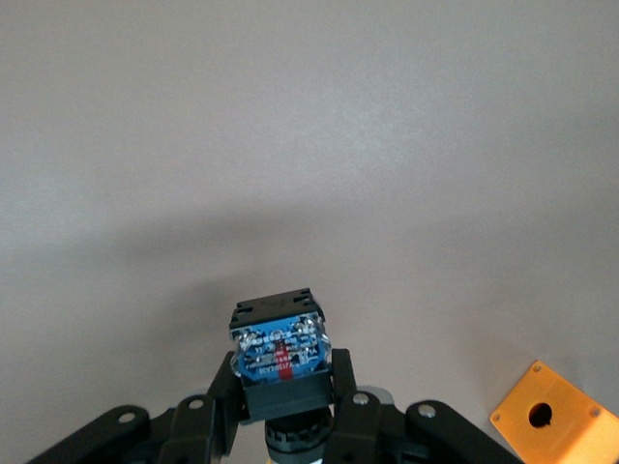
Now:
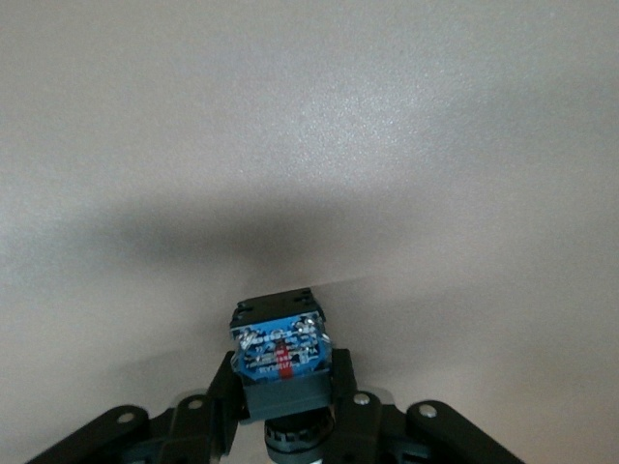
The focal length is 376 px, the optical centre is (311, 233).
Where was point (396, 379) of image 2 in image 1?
[432, 294]
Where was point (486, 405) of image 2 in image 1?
[478, 310]
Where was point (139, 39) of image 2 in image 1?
[316, 116]
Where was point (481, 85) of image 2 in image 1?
[482, 144]
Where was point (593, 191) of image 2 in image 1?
[536, 199]
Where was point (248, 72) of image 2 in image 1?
[368, 134]
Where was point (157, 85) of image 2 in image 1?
[323, 139]
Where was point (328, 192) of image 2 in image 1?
[403, 195]
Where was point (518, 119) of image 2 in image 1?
[500, 161]
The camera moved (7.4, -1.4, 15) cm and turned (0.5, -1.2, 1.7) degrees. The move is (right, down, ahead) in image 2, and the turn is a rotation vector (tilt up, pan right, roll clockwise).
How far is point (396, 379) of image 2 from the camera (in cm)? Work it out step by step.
In image 1: (432, 294)
Lens distortion: small
Without the rotation = (432, 294) rotated by (-0.5, 1.2, -1.7) degrees = (443, 294)
Shift in y = 294 - 379 = -85 px
Pixels from centre = 294 - 233 = 61 px
Depth = (focal length · move down - pixels from centre · move ahead) / shift = (376 · (-1.4) - 61 · 15) / (-85) = (-526.4 - 915) / (-85) = -1441.4 / (-85) = 17.0 cm
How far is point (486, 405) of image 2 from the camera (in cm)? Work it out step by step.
In image 1: (478, 310)
Lens distortion: small
Without the rotation = (478, 310) rotated by (-0.5, 1.2, -1.7) degrees = (490, 309)
Shift in y = 309 - 405 = -96 px
Pixels from centre = 309 - 233 = 76 px
Depth = (focal length · move down - pixels from centre · move ahead) / shift = (376 · (-1.4) - 76 · 15) / (-96) = (-526.4 - 1140) / (-96) = -1666.4 / (-96) = 17.4 cm
